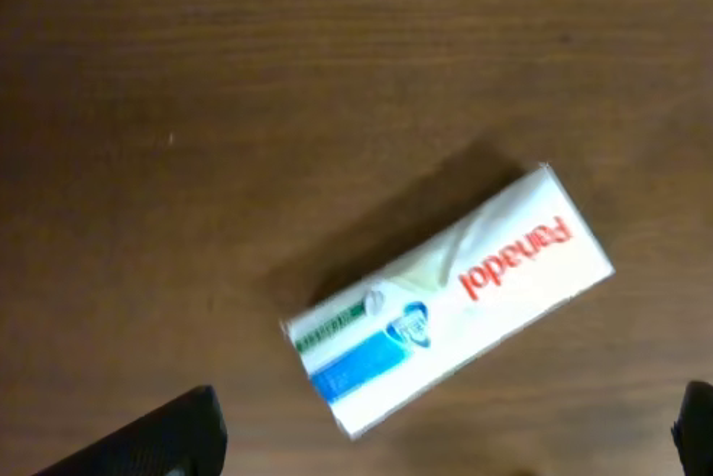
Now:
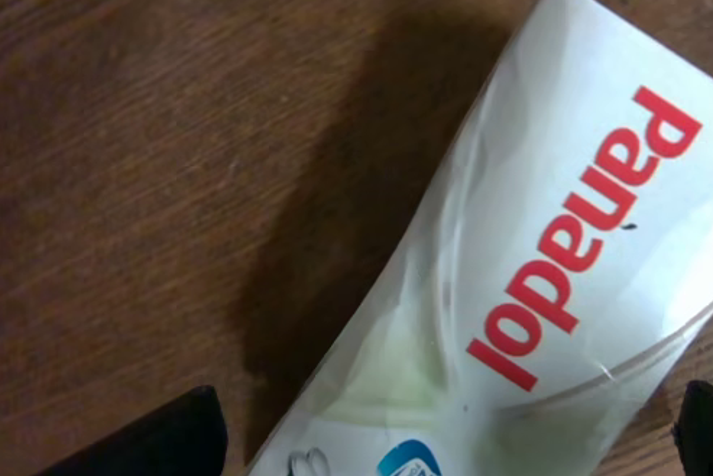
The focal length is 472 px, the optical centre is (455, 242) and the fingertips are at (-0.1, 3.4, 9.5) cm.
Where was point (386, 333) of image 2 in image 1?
[431, 258]
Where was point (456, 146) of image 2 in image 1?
[483, 206]
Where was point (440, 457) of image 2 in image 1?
[429, 312]
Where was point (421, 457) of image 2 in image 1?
[421, 309]
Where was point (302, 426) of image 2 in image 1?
[378, 281]
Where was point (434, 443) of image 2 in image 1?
[429, 306]
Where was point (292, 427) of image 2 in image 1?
[375, 283]
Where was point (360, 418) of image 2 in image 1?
[405, 286]
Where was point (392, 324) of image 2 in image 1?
[435, 255]
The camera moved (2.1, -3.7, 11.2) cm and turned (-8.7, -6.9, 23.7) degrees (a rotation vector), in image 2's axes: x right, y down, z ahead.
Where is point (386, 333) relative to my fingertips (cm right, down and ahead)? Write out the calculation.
Same point in image 1: (431, 258)
Lens distortion: small
Without the rotation = (431, 258) rotated by (8.7, 6.9, -23.7) degrees = (480, 185)
Disparity in y = 185 - 333 = -148 px
Pixels from centre = 185 - 242 = -57 px
Depth = (focal length · move down - pixels from centre · move ahead) / disparity = (472 · (-3.7) - (-57) · 11.2) / (-148) = (-1746.4 - (-638.4)) / (-148) = -1108 / (-148) = 7.5 cm
Right of the camera = (x - centre x) · depth / focal length = (386 - 455) · 7.5 / 472 = -1.1 cm
Down from the camera = (y - centre y) · depth / focal length = (333 - 242) · 7.5 / 472 = 1.4 cm
Offset = (right, down, depth) - fingertips = (-1.1, 1.4, 7.5) - (-0.1, 3.4, 9.5) = (-1.0, -2.0, -2.0) cm
Between the fingers? no
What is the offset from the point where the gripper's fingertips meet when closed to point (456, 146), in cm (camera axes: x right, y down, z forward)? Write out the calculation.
Same point in image 1: (483, 206)
Lens distortion: small
Without the rotation = (483, 206) rotated by (8.7, 6.9, -23.7) degrees = (508, 113)
Disparity in x = 508 - 456 = 52 px
Pixels from centre = 508 - 455 = 53 px
Depth = (focal length · move right - pixels from centre · move ahead) / disparity = (472 · 2.1 - 53 · 11.2) / 52 = (991.2 - 593.6) / 52 = 397.6 / 52 = 7.6 cm
Right of the camera = (x - centre x) · depth / focal length = (456 - 455) · 7.6 / 472 = 0.0 cm
Down from the camera = (y - centre y) · depth / focal length = (146 - 242) · 7.6 / 472 = -1.5 cm
Offset = (right, down, depth) - fingertips = (0.0, -1.5, 7.6) - (-0.1, 3.4, 9.5) = (0.1, -4.9, -1.9) cm
Between the fingers? no
